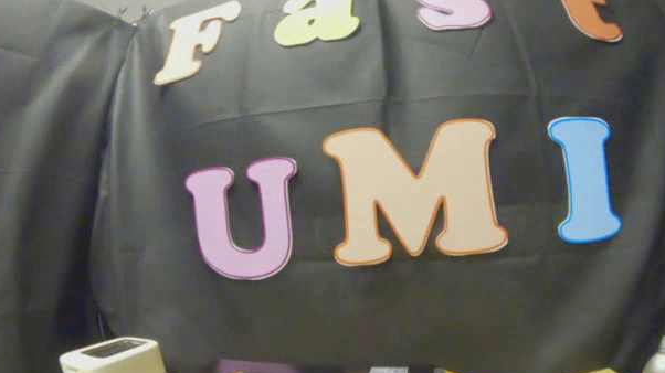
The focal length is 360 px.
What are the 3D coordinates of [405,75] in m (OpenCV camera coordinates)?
(0.158, -0.287, 0.760)

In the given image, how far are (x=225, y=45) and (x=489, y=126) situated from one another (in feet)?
2.390

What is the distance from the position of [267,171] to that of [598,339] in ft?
2.853

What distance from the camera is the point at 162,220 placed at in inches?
34.70

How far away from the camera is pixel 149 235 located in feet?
2.906

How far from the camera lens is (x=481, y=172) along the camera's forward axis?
68.5cm

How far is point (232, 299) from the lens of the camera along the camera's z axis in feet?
2.615

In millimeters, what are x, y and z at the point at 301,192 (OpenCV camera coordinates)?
(-68, 14, 780)

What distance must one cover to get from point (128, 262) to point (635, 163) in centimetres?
132.8

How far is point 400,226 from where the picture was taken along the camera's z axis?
70.9 cm

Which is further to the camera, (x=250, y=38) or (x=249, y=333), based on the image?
(x=250, y=38)

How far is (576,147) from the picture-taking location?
0.641 meters

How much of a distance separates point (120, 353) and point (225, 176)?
52.2 centimetres

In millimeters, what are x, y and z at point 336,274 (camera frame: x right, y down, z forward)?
(7, 209, 735)

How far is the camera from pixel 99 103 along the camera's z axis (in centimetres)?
95.4

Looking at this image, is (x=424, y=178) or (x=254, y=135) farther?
(x=254, y=135)

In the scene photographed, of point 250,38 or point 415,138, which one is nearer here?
point 415,138

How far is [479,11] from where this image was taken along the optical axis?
741mm

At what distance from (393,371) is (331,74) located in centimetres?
70.7

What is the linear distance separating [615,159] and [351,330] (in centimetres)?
73.1

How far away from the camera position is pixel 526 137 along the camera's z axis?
67.4 centimetres
